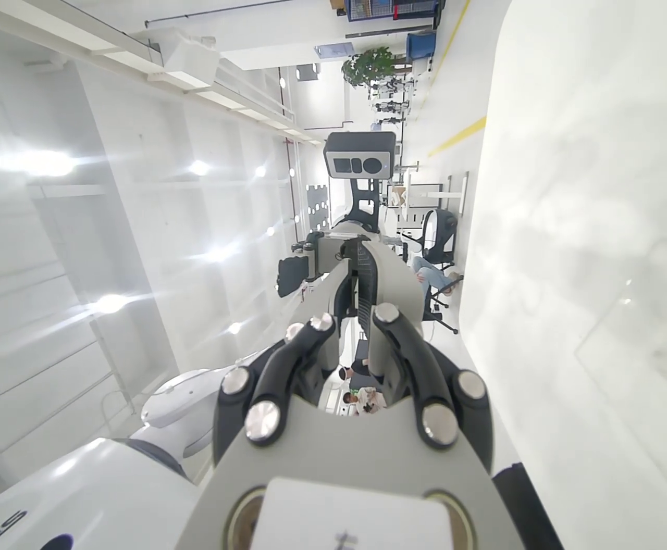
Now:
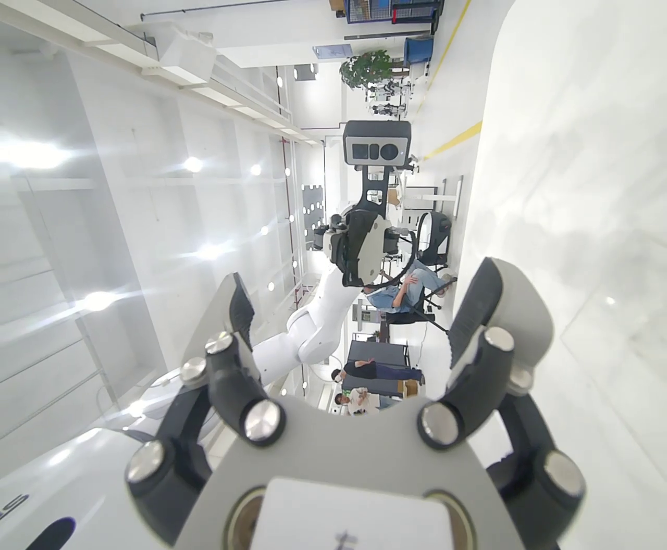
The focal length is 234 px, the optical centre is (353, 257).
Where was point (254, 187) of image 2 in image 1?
[259, 188]
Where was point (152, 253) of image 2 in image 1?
[162, 257]
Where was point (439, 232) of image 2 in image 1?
[444, 230]
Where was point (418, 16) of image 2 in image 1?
[419, 11]
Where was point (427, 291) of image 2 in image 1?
[434, 290]
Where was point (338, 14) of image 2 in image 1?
[339, 13]
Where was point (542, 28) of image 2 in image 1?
[548, 22]
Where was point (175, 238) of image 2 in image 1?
[183, 241]
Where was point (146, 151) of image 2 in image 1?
[153, 156]
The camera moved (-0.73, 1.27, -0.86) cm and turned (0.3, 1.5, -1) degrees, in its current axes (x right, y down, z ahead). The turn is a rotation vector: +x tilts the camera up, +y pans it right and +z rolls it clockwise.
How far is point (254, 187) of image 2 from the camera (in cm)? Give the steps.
Same point in image 1: (259, 188)
Lens distortion: small
With the camera's turn undone = (259, 188) rotated by (-0.3, -1.5, 1) degrees = (253, 187)
Disparity in x = 253 − 254 = -1 px, too small to triangulate
Estimated depth ≈ 579.8 cm
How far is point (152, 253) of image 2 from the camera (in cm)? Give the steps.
Same point in image 1: (162, 257)
Lens distortion: small
With the camera's turn undone = (162, 257) rotated by (-0.3, -1.5, 1) degrees = (152, 255)
Disparity in y = 255 − 253 = 2 px, too small to triangulate
Estimated depth ≈ 388.0 cm
